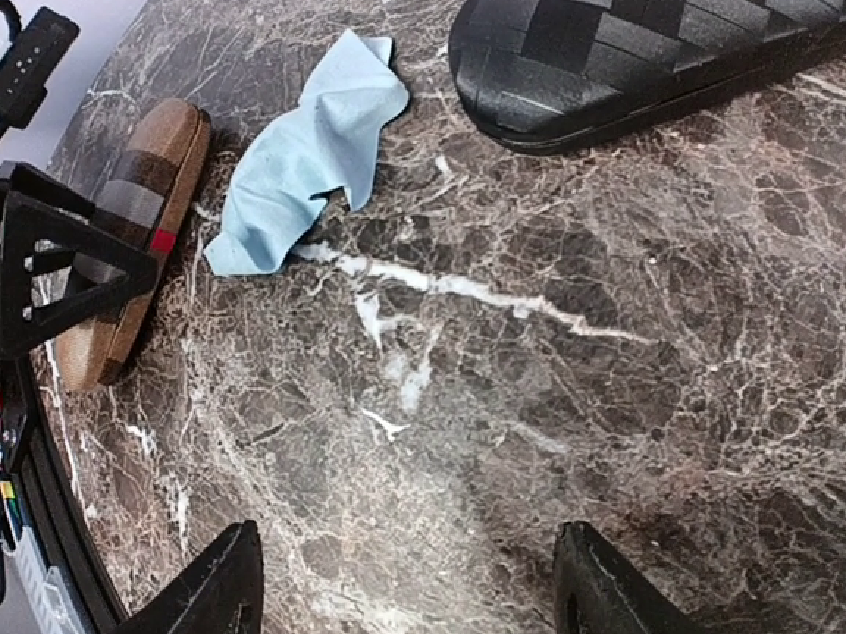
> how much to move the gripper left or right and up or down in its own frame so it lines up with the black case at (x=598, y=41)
4.8 cm to the right and 9.8 cm up
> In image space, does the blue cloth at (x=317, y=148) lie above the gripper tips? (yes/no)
yes
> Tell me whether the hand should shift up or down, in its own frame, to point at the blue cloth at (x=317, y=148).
up
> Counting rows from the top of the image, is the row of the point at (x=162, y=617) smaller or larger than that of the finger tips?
larger
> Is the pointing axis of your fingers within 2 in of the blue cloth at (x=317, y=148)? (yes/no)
no
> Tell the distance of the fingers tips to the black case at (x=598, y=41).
12.7 cm
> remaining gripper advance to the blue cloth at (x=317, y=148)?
10.8 cm
